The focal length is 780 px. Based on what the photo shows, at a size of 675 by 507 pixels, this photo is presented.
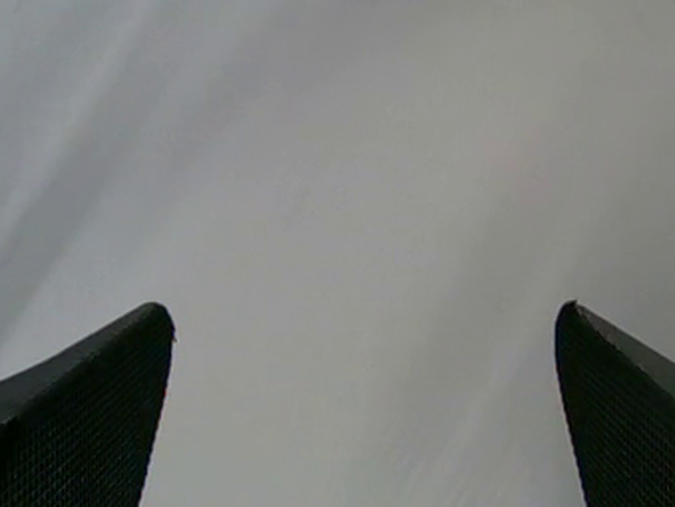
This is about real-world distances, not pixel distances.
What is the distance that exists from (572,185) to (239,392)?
0.616ft

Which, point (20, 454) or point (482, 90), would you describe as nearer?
point (20, 454)

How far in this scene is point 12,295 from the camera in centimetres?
50.6

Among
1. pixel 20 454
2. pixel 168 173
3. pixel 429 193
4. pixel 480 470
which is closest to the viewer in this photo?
pixel 20 454

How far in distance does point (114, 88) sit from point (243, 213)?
16.2 centimetres

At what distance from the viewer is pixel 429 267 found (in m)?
0.357

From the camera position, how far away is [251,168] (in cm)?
43.4

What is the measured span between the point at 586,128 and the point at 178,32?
28.4cm

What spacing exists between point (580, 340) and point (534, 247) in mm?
204

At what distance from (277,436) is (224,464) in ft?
0.107

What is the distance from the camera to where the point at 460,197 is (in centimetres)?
36.0

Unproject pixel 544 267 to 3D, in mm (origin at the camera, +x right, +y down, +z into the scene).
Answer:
(88, 6, 328)

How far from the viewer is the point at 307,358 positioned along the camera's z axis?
14.80 inches

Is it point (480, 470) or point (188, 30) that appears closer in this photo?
point (480, 470)

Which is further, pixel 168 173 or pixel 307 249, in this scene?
pixel 168 173

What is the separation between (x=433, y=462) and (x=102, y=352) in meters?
0.237

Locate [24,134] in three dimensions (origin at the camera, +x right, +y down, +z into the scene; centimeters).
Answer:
(-22.1, -8.5, 55.8)

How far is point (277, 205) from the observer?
1.362ft

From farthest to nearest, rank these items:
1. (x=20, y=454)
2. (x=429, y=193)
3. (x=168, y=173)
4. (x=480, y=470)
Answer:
(x=168, y=173) > (x=429, y=193) > (x=480, y=470) > (x=20, y=454)

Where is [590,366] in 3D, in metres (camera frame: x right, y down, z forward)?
(0.042, 0.019, 0.129)

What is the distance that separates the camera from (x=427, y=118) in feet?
1.259

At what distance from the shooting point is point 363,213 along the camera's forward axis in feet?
1.264

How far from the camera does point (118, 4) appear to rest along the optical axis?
21.62 inches
